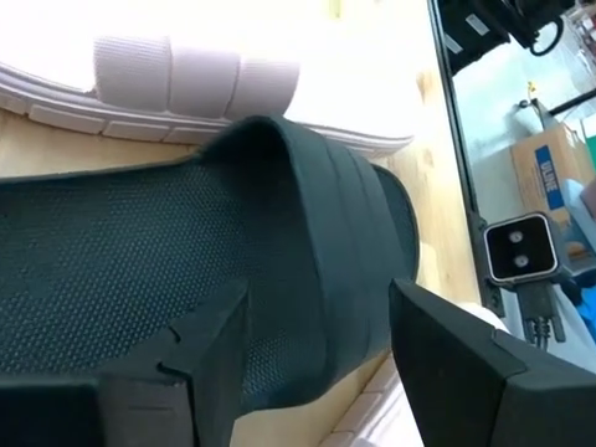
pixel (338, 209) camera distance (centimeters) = 14
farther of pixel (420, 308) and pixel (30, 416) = pixel (420, 308)
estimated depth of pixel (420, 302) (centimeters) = 9
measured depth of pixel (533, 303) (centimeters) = 28
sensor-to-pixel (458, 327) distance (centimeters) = 8
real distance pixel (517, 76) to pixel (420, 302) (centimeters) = 449
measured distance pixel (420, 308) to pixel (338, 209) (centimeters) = 6
